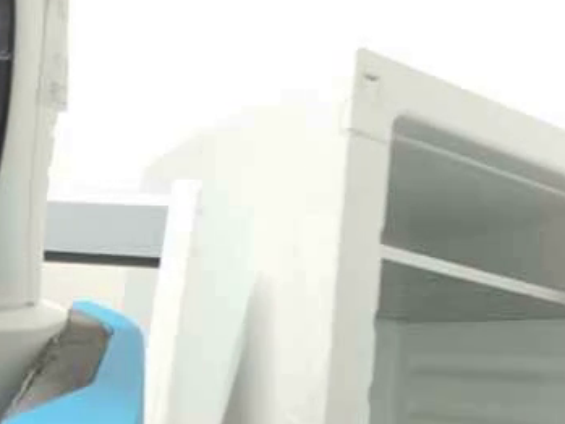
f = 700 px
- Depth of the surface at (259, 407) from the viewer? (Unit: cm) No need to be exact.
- Along the camera's viewing axis, the surface at (259, 407) is 46 centimeters out.
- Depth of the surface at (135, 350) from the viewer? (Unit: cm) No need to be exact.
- Along the camera's viewing axis, the surface at (135, 350) is 11 centimeters out.
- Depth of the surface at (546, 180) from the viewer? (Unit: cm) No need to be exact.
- Along the camera's viewing axis, the surface at (546, 180) is 57 centimeters out.
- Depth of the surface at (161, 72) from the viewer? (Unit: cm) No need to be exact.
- Along the camera's viewing axis, the surface at (161, 72) is 127 centimeters out.
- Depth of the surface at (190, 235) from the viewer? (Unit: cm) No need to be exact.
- Along the camera's viewing axis, the surface at (190, 235) is 45 centimeters out.
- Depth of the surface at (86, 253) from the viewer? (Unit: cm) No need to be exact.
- Along the camera's viewing axis, the surface at (86, 253) is 45 centimeters out.
